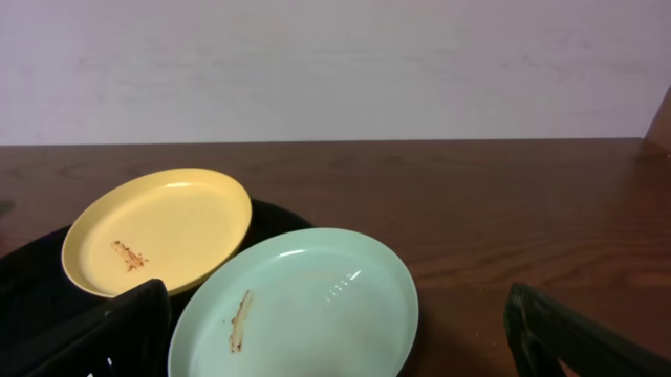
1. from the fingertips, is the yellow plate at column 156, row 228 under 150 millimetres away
No.
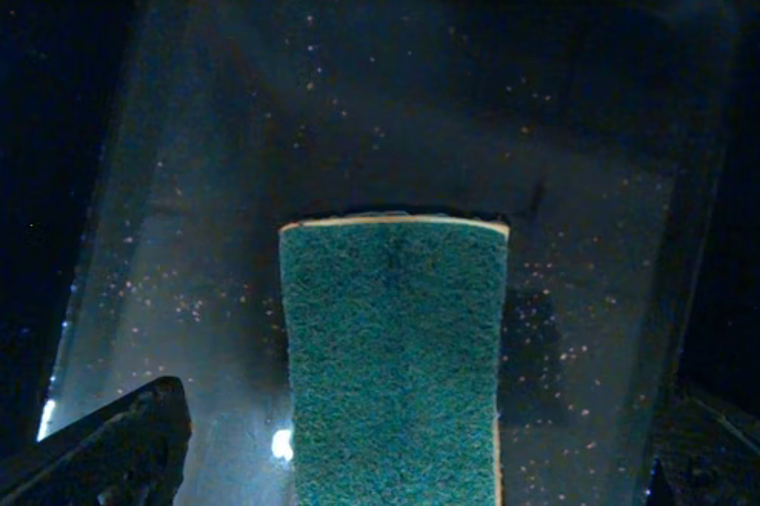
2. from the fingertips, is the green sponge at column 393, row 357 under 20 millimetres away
No.
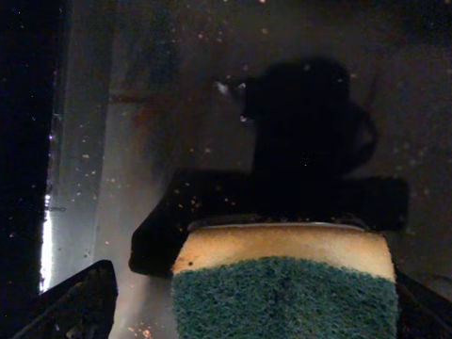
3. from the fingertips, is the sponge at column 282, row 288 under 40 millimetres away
Yes.
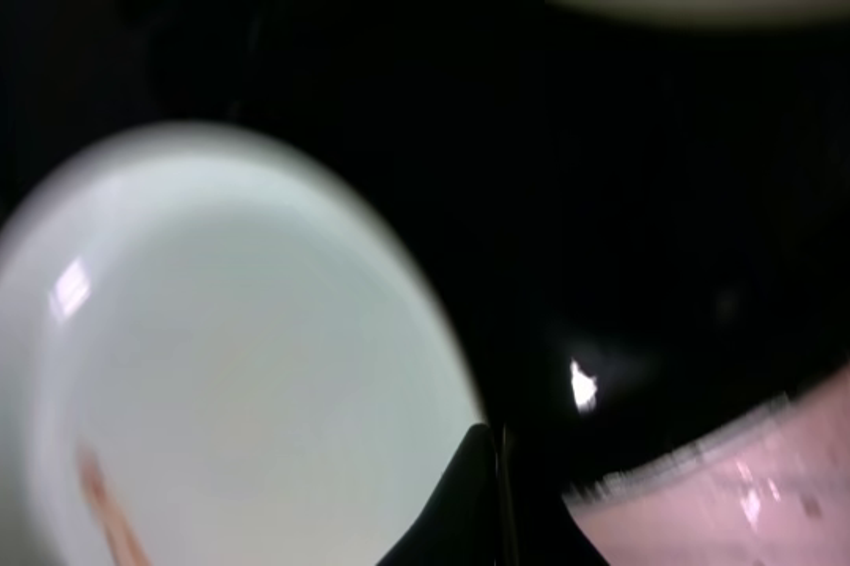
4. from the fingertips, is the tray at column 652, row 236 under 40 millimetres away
No.
